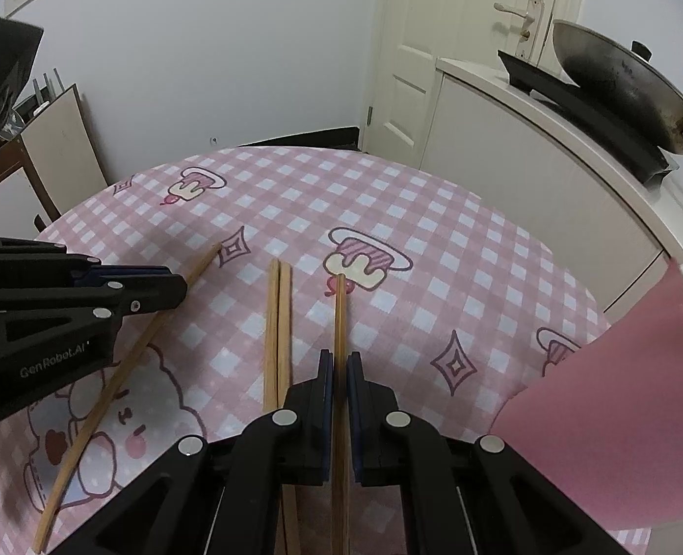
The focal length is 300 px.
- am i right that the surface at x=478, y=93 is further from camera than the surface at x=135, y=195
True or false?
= True
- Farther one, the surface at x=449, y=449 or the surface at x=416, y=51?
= surface at x=416, y=51
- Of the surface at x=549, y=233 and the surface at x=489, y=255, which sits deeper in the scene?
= surface at x=549, y=233
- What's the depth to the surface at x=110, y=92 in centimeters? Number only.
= 83.7
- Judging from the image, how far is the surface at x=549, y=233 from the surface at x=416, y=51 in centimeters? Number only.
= 107.6
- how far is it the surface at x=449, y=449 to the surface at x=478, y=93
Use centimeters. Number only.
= 41.4
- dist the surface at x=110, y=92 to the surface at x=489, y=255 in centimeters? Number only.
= 149.9
